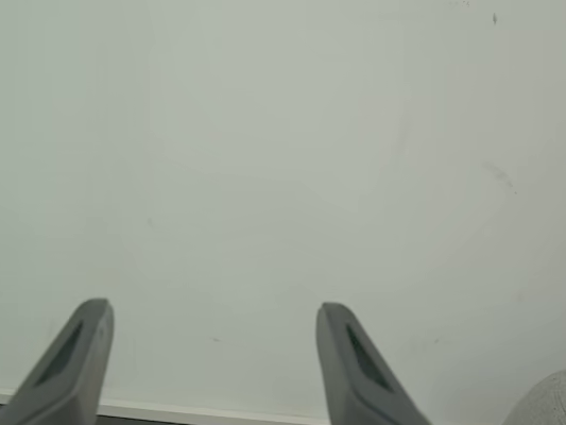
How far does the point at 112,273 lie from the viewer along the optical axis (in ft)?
2.382

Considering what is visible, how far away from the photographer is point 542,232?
626mm

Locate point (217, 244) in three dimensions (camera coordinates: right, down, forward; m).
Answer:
(-0.089, 0.043, 0.690)

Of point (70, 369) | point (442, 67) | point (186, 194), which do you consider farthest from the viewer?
point (186, 194)

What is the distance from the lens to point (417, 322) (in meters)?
0.680

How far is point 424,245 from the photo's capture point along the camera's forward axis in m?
0.650

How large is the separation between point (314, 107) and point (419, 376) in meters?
0.379

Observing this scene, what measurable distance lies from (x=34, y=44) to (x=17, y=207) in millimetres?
225

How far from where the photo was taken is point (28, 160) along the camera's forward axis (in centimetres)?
69.3

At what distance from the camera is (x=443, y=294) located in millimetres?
664

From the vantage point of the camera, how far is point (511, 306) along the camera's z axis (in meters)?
0.657

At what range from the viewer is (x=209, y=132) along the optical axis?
647mm

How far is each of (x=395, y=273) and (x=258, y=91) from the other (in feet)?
0.907

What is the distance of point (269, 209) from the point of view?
2.183 ft

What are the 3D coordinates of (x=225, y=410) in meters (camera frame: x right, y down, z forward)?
(-0.089, 0.306, 0.769)

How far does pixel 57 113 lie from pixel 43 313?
1.031 feet

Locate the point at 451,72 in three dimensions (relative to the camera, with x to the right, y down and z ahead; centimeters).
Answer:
(17.4, -14.4, 59.2)

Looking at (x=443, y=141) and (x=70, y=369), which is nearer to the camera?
(x=70, y=369)

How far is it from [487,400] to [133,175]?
55.7cm

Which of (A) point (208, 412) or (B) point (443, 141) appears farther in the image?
(A) point (208, 412)

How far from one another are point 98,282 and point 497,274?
53.3 cm

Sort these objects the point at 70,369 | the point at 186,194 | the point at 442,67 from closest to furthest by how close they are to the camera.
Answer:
the point at 70,369, the point at 442,67, the point at 186,194
